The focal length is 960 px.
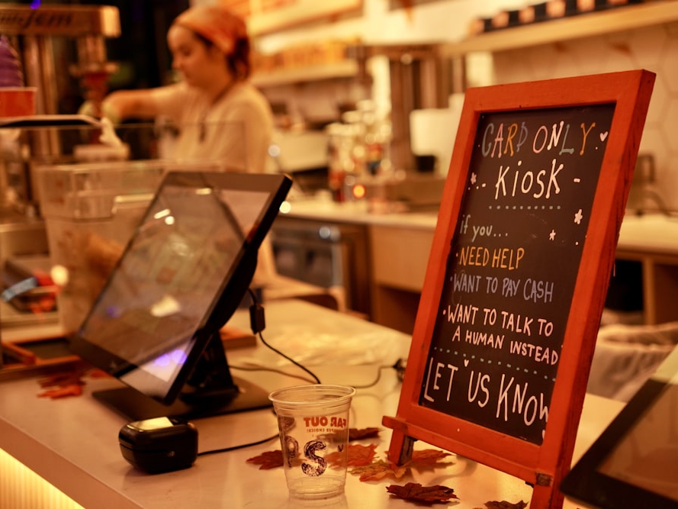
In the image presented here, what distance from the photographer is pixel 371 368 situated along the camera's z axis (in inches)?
61.5

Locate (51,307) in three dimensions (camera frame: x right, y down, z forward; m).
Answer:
(-0.59, 0.11, 1.99)

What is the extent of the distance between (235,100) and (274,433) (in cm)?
230

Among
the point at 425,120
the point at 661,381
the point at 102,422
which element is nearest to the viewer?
the point at 661,381

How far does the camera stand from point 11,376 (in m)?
1.60

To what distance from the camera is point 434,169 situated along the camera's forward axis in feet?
15.1

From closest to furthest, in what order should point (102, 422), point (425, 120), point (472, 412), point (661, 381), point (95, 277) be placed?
point (661, 381), point (472, 412), point (102, 422), point (95, 277), point (425, 120)

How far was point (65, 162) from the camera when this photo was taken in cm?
186

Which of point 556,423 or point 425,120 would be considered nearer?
point 556,423

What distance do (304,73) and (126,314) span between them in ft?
13.3

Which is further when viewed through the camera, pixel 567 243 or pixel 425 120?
pixel 425 120

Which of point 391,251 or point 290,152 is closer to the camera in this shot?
point 391,251

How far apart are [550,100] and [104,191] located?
39.3 inches

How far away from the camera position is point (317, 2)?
5.33m

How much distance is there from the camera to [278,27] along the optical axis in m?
5.91

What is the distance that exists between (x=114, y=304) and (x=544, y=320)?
2.64 feet

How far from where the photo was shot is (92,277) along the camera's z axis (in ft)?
5.75

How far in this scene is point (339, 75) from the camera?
5.32 metres

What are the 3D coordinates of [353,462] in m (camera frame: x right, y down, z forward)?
(0.02, 0.23, 1.08)

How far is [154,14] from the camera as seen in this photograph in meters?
8.53

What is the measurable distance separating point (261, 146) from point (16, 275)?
4.91ft

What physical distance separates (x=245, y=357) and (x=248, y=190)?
0.43 m

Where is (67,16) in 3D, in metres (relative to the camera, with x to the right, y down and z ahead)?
(-0.64, -0.56, 2.27)
